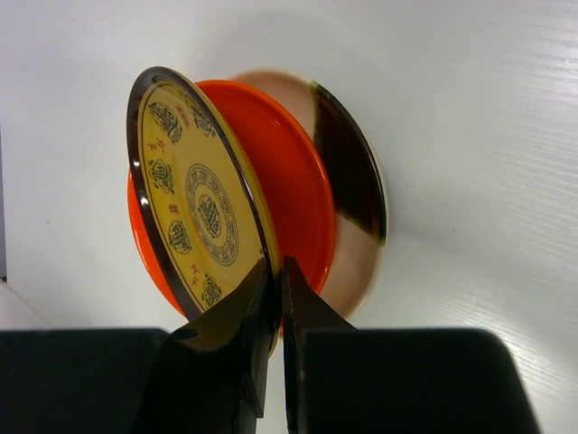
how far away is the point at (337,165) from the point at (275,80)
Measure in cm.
Around 6.7 centimetres, point to point.
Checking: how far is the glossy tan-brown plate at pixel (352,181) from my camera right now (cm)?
It's about 19.4 centimetres away.
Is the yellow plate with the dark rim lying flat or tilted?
The yellow plate is tilted up at an angle.
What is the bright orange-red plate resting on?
It is resting on a plate that is tan and dark brown.
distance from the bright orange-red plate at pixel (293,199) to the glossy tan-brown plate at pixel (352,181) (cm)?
Just about 3.3 centimetres.
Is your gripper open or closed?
Closed on a plate's rim
